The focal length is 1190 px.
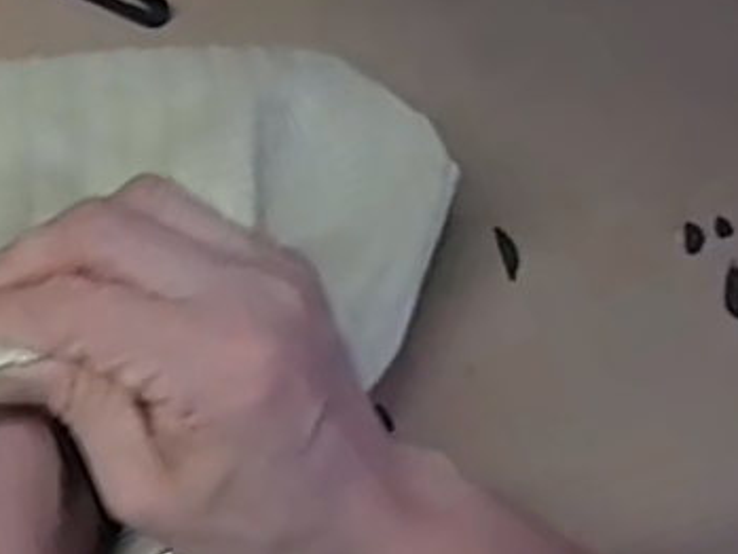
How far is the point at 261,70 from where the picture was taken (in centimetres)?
44.5

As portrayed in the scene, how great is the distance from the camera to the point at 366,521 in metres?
0.30

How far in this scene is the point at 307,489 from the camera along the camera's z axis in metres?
0.29

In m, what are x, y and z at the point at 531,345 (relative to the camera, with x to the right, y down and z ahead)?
(0.065, 0.029, 0.517)

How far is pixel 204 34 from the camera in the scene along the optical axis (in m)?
0.58

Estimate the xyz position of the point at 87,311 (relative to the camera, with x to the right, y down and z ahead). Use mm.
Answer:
(-65, 8, 271)

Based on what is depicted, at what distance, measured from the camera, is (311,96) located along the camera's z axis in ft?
1.48

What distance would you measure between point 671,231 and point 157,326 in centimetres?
36.7

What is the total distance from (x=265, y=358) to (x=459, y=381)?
0.23 meters

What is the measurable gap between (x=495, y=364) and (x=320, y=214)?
12.8 cm

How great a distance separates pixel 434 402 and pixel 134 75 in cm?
17.5

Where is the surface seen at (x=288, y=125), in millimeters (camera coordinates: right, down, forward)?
(-30, -54, 430)

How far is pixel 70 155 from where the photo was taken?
407 mm

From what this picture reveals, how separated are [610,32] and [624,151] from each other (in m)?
0.07

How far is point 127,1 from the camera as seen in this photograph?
586mm

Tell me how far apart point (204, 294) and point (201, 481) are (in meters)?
0.04

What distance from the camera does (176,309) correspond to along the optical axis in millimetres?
270

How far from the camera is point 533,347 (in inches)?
20.40
